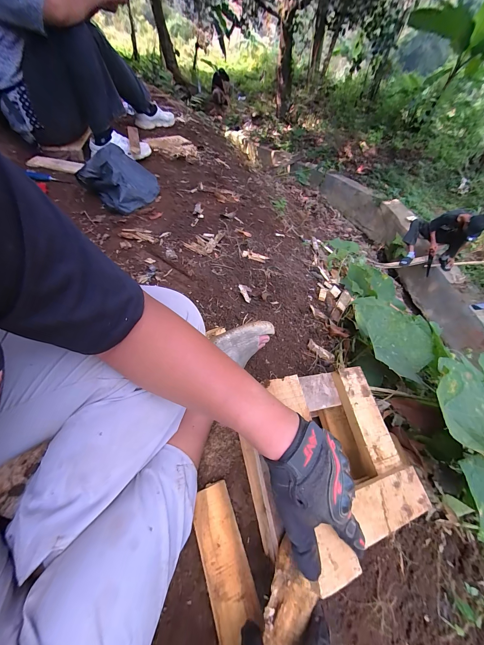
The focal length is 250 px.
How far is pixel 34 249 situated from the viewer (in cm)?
18.9

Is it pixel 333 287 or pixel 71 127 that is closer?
pixel 333 287

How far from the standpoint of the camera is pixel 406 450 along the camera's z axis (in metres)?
0.54

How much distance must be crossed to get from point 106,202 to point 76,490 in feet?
3.15

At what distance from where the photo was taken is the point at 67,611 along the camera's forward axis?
0.24 m

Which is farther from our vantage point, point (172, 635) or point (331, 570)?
point (172, 635)

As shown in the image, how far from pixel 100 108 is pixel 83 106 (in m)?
0.10

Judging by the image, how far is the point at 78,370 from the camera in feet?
1.04

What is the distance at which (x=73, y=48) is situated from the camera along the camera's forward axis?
90.0 centimetres

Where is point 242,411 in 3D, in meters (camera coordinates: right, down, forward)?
(0.001, 0.092, 0.254)

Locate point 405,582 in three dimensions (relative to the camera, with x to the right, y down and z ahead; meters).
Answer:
(0.284, 0.452, 0.427)

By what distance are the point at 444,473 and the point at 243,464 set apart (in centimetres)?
44.8

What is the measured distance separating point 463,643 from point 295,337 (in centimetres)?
63.3

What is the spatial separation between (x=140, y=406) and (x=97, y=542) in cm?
15.2

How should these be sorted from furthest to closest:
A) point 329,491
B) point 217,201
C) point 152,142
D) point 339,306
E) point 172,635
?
point 152,142 > point 217,201 > point 339,306 > point 172,635 > point 329,491

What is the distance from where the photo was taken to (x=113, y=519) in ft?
0.99

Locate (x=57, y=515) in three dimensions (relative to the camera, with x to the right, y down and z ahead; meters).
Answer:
(-0.222, 0.231, 0.296)

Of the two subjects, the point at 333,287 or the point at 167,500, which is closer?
the point at 167,500

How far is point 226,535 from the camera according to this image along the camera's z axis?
37.3cm

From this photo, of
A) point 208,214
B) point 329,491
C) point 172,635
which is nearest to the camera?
point 329,491

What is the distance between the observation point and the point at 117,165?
3.030 ft

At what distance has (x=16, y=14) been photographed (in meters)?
0.81

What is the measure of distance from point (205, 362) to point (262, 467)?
0.22m
